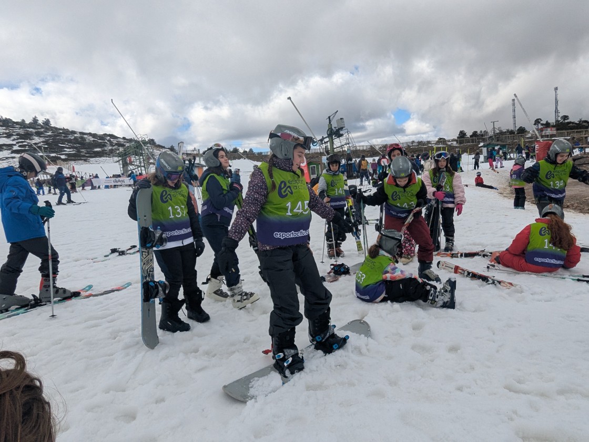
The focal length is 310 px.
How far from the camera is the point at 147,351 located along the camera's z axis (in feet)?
10.8

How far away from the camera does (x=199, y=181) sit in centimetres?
474

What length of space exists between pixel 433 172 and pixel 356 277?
3530mm

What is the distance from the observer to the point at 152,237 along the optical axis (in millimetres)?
3346

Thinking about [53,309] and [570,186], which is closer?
[53,309]

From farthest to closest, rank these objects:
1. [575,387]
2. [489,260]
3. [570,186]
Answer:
1. [570,186]
2. [489,260]
3. [575,387]

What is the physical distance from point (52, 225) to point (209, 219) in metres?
10.9

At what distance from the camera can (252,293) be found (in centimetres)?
461

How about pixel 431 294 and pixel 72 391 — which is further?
pixel 431 294

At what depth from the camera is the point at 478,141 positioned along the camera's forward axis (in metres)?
56.7

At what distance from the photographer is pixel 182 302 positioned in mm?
3756

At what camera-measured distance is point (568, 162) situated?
573cm

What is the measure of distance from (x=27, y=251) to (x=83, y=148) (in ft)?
290

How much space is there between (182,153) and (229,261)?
1875 centimetres

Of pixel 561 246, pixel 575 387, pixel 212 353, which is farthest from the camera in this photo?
pixel 561 246

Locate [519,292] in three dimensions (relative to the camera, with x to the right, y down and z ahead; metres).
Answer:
(3.00, 0.95, 4.14)

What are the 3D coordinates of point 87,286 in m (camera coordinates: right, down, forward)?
(-3.71, 1.17, 5.56)

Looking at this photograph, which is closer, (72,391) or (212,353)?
(72,391)

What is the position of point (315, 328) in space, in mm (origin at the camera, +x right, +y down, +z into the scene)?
(210, 1056, 3066)

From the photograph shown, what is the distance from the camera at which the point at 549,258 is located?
455 cm

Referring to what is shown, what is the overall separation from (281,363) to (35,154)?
4709mm

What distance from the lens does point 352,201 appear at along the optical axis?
23.5 ft

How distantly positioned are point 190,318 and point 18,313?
2.53 m
